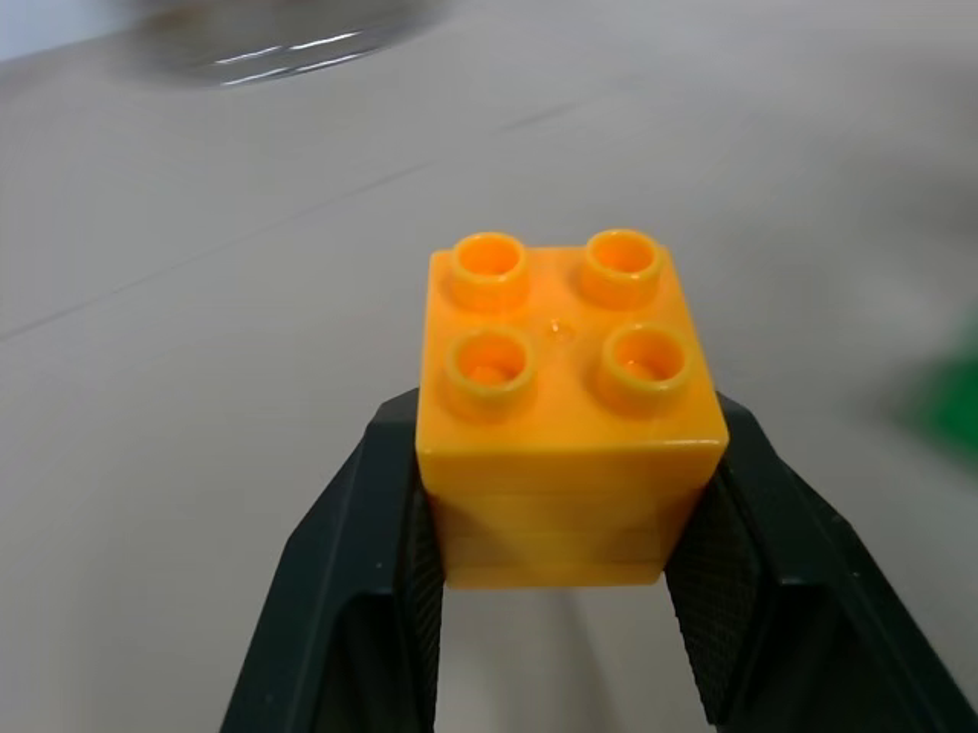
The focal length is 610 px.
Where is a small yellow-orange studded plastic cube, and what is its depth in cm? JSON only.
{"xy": [572, 428], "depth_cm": 6.6}
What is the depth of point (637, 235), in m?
0.080
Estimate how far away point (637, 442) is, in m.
0.064
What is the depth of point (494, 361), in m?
0.071
